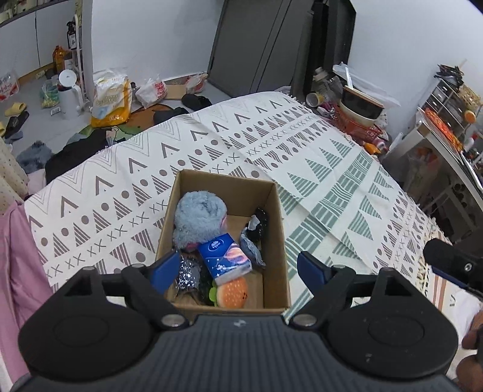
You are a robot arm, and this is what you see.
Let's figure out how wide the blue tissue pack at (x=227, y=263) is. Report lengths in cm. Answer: It's about 4.9 centimetres across.
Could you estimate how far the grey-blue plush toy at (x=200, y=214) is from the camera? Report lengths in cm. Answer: The depth is 30.8 centimetres.
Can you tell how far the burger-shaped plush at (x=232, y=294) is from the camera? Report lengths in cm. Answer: About 26.5 centimetres from the camera.
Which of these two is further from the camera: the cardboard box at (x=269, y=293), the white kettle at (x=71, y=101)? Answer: The white kettle.
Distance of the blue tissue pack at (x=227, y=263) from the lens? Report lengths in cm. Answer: 27.1 centimetres, roughly.
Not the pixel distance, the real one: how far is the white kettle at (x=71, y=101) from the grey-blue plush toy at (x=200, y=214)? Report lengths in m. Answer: Somewhere around 1.251 metres.
